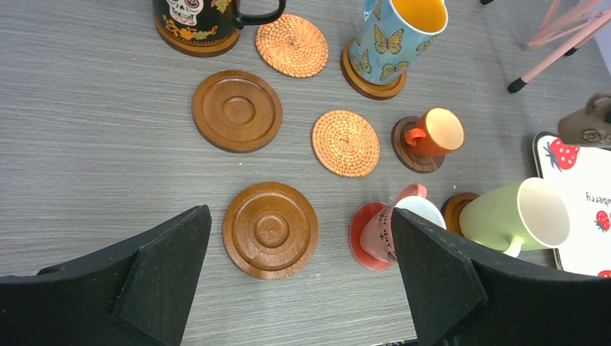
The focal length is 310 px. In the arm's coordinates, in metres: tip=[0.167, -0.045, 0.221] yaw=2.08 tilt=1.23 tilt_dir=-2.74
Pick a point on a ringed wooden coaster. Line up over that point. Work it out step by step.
Ringed wooden coaster: at (270, 223)
Where the gripper would land: (244, 252)
Offset right in the picture ≈ 0.027 m
Offset up in the picture ≈ 0.033 m
Picture right, in the arm's axes = (cos(yaw), sin(yaw)) = (cos(2.08), sin(2.08)) = (-0.487, 0.873)
Picture up, in the arm's axes = (-sin(yaw), cos(yaw)) = (-0.873, -0.487)
Move = offset right × picture right + offset up × picture up = 0.027 × (-0.487, 0.873) + 0.033 × (-0.873, -0.487) = (-0.042, 0.007) m
Target = tip + move = (0.167, -0.045) + (-0.042, 0.007) = (0.125, -0.038) m
Distance to move = √((-0.042)² + 0.007²) = 0.043 m
Lined up already (within 0.02 m)? 0.043 ≥ 0.02, so no
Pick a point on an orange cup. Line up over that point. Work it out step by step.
Orange cup: at (436, 137)
Where the gripper would land: (244, 252)
Offset right in the picture ≈ 0.226 m
Offset up in the picture ≈ 0.146 m
Picture right, in the arm's axes = (cos(yaw), sin(yaw)) = (cos(2.08), sin(2.08)) = (-0.487, 0.873)
Picture up, in the arm's axes = (-sin(yaw), cos(yaw)) = (-0.873, -0.487)
Move = offset right × picture right + offset up × picture up = 0.226 × (-0.487, 0.873) + 0.146 × (-0.873, -0.487) = (-0.238, 0.126) m
Target = tip + move = (0.167, -0.045) + (-0.238, 0.126) = (-0.071, 0.081) m
Distance to move = √((-0.238)² + 0.126²) = 0.269 m
Lined up already (within 0.02 m)? 0.269 ≥ 0.02, so no
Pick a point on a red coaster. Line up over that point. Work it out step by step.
Red coaster: at (369, 264)
Where the gripper would land: (244, 252)
Offset right in the picture ≈ 0.153 m
Offset up in the picture ≈ -0.009 m
Picture right, in the arm's axes = (cos(yaw), sin(yaw)) = (cos(2.08), sin(2.08)) = (-0.487, 0.873)
Picture up, in the arm's axes = (-sin(yaw), cos(yaw)) = (-0.873, -0.487)
Move = offset right × picture right + offset up × picture up = 0.153 × (-0.487, 0.873) + (-0.009) × (-0.873, -0.487) = (-0.067, 0.138) m
Target = tip + move = (0.167, -0.045) + (-0.067, 0.138) = (0.100, 0.093) m
Distance to move = √((-0.067)² + 0.138²) = 0.153 m
Lined up already (within 0.02 m)? 0.153 ≥ 0.02, so no
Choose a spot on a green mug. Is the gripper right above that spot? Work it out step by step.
Green mug: at (514, 220)
Where the gripper would land: (244, 252)
Offset right in the picture ≈ 0.283 m
Offset up in the picture ≈ 0.035 m
Picture right, in the arm's axes = (cos(yaw), sin(yaw)) = (cos(2.08), sin(2.08)) = (-0.487, 0.873)
Picture up, in the arm's axes = (-sin(yaw), cos(yaw)) = (-0.873, -0.487)
Move = offset right × picture right + offset up × picture up = 0.283 × (-0.487, 0.873) + 0.035 × (-0.873, -0.487) = (-0.168, 0.230) m
Target = tip + move = (0.167, -0.045) + (-0.168, 0.230) = (-0.001, 0.185) m
Distance to move = √((-0.168)² + 0.230²) = 0.285 m
Lined up (within 0.02 m)? 0.285 ≥ 0.02, so no
